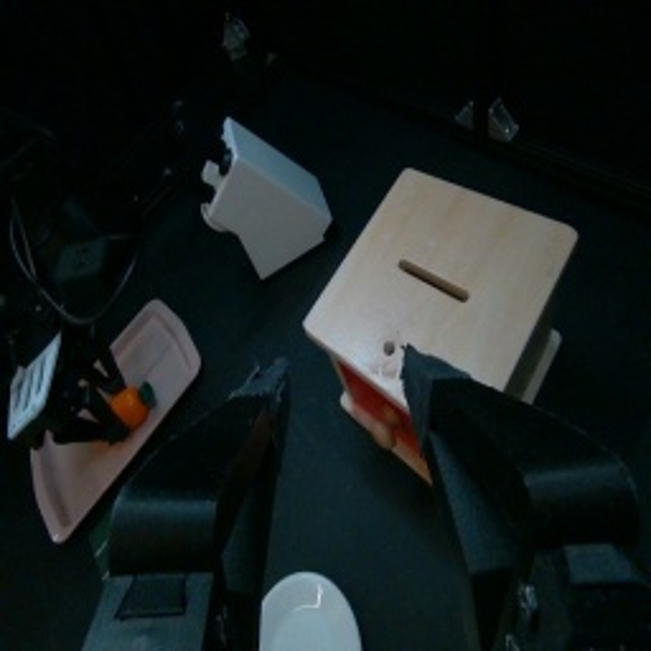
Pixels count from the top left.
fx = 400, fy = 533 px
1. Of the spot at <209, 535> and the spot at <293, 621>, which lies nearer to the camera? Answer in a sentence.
The spot at <209, 535> is closest.
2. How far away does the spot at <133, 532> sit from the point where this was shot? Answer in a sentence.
It's about 59mm away.
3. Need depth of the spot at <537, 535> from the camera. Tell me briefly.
Somewhere near 57mm.
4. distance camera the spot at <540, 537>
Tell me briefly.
57mm, roughly.
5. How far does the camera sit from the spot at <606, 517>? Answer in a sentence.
The depth is 57mm.
